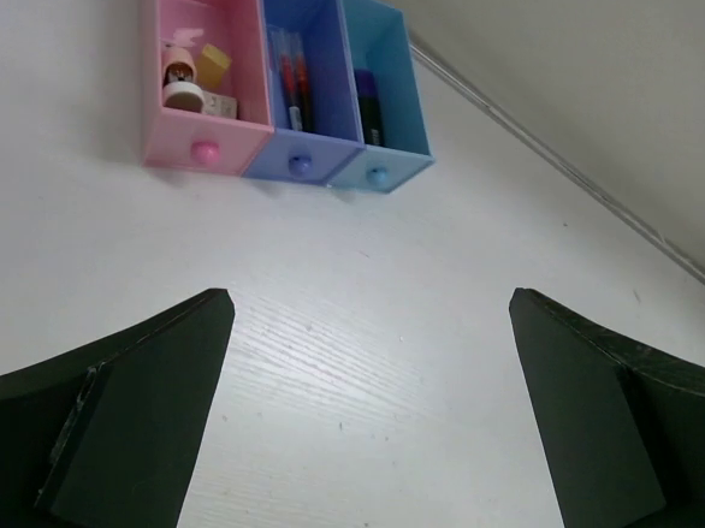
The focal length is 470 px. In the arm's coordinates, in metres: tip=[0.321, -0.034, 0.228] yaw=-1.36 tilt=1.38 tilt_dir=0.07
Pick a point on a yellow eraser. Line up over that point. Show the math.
Yellow eraser: at (212, 64)
Spot straight below the gripper: (194, 388)
Offset right in the picture ≈ -0.036 m, ignoring height (the point only appears right of the landing spot because of the viewpoint)
Offset up in the picture ≈ 0.235 m
Picture right, in the arm's axes = (cos(yaw), sin(yaw)) = (cos(-1.36), sin(-1.36)) = (0.209, -0.978)
Picture up, in the arm's axes = (-sin(yaw), cos(yaw)) = (0.978, 0.209)
Move = offset right × picture right + offset up × picture up = -0.036 × (0.209, -0.978) + 0.235 × (0.978, 0.209) = (0.222, 0.084) m
Target = tip + move = (0.321, -0.034) + (0.222, 0.084) = (0.543, 0.050) m
Length of the move = √(0.222² + 0.084²) = 0.237 m
Lined up to begin with (within 0.02 m)? 0.237 ≥ 0.02, so no
